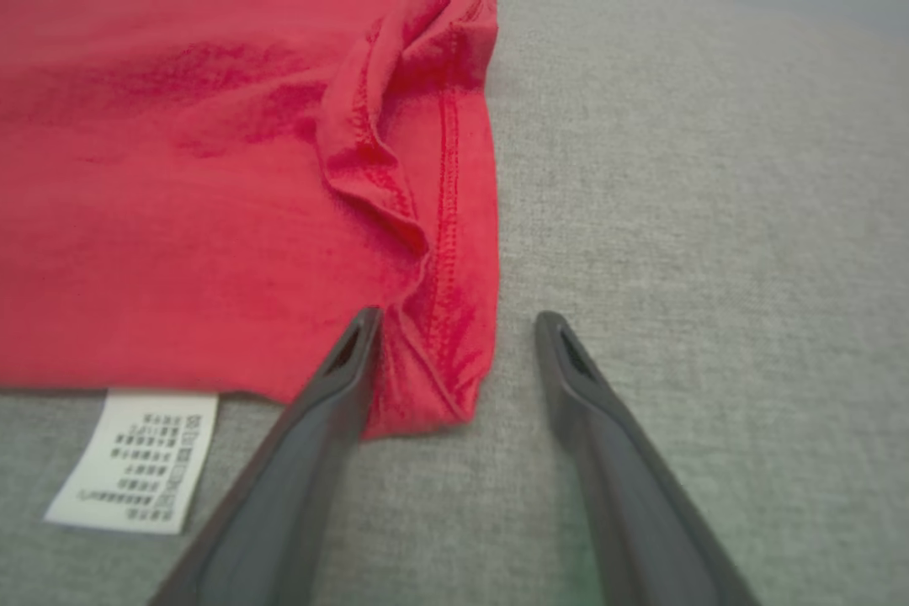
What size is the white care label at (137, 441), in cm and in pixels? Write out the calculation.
Actual span ≈ 3.1 cm
Edges: (112, 530), (152, 391)
Span in pixels = √((152 − 112)² + (530 − 391)²) = 145 px
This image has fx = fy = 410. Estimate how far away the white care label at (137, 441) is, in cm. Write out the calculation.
Depth = focal length × actual span ÷ span in pixels = 410 × 3.1 ÷ 145 = 8.8 cm
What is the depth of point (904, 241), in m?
0.12
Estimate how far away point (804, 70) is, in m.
0.19
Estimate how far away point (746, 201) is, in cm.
12.9
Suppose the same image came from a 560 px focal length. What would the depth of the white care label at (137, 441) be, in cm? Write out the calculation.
Depth = focal length × actual span ÷ span in pixels = 560 × 3.1 ÷ 145 = 12.0 cm
